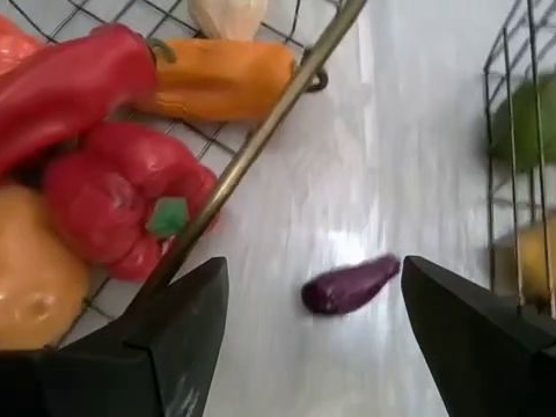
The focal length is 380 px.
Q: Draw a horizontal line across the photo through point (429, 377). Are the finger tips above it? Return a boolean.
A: True.
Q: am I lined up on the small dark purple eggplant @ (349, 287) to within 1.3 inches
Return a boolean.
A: false
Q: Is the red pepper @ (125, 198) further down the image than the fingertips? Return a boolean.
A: False.
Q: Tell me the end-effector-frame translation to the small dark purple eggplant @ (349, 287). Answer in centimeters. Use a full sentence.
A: It's 2.6 centimeters right, 5.1 centimeters down and 7.3 centimeters forward in the gripper's frame.
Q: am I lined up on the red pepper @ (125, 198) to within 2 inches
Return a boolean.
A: false
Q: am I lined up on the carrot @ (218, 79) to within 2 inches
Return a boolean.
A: false
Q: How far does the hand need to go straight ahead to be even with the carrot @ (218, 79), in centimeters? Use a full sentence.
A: Counting only the direction the gripper points, the carrot @ (218, 79) is ahead of the jaw tips by 12.1 centimeters.
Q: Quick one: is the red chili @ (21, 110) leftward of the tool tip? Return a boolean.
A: true
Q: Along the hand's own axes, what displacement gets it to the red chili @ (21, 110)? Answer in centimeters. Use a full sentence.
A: It's 11.7 centimeters left, 4.0 centimeters up and 6.3 centimeters forward in the gripper's frame.
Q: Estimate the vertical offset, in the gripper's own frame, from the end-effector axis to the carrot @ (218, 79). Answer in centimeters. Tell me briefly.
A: Move 5.1 centimeters up.
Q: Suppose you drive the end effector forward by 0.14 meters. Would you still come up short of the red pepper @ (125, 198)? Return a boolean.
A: false
